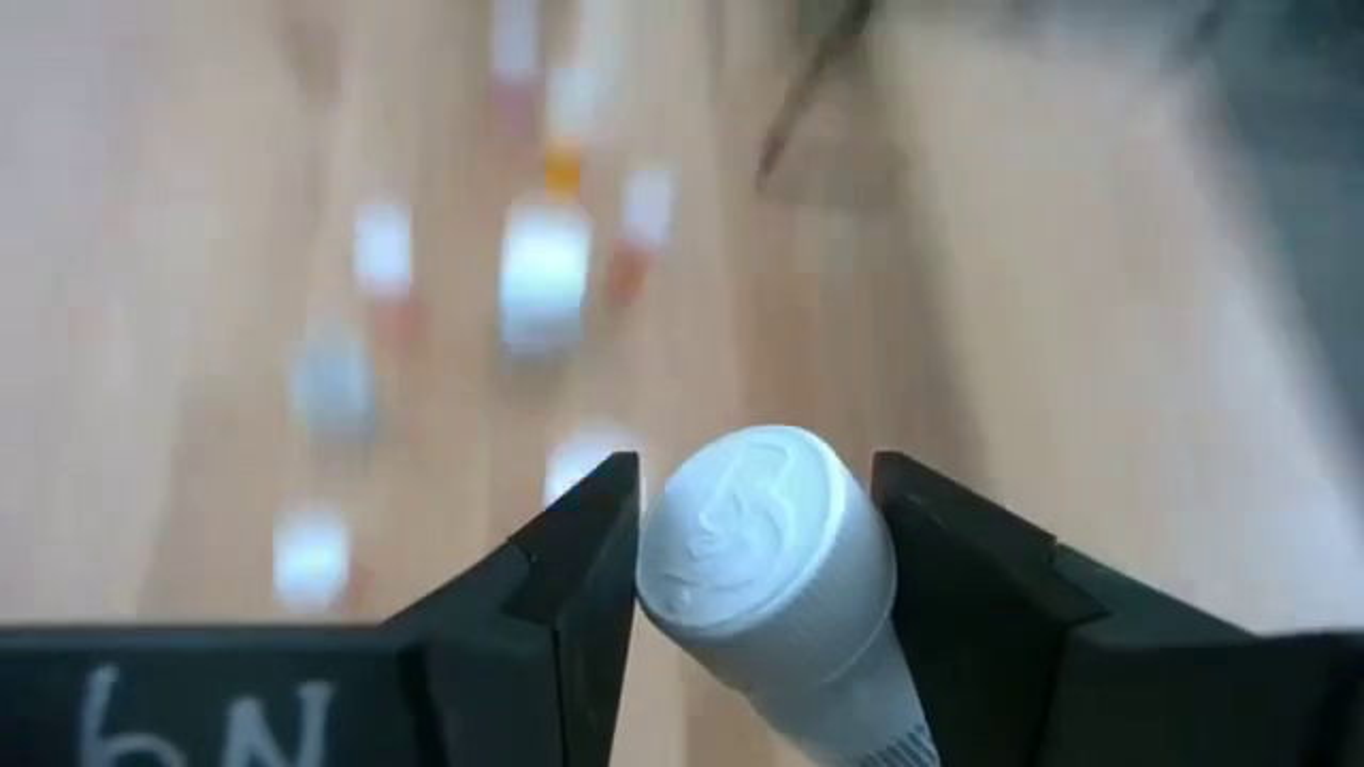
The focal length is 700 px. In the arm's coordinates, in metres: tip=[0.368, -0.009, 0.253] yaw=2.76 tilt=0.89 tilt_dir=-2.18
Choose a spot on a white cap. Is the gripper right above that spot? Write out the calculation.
White cap: at (766, 542)
Where the gripper would land: (744, 501)
Gap right in the image ~ -0.005 m, ignoring height (the point only appears right of the landing spot because of the viewpoint)
Gap up in the image ~ -0.012 m
Image right, in the arm's axes = (cos(yaw), sin(yaw)) = (cos(2.76), sin(2.76)) = (-0.928, 0.372)
Image up, in the arm's axes = (-sin(yaw), cos(yaw)) = (-0.372, -0.928)
Move = gap right * image right + gap up * image up = -0.005 * (-0.928, 0.372) + (-0.012) * (-0.372, -0.928) = (0.009, 0.009) m
Goal = tip + move = (0.368, -0.009) + (0.009, 0.009) = (0.377, 0.000) m
Length of the move = sqrt(0.009**2 + 0.009**2) = 0.013 m
Lined up (within 0.02 m)? 0.013 < 0.02, so yes
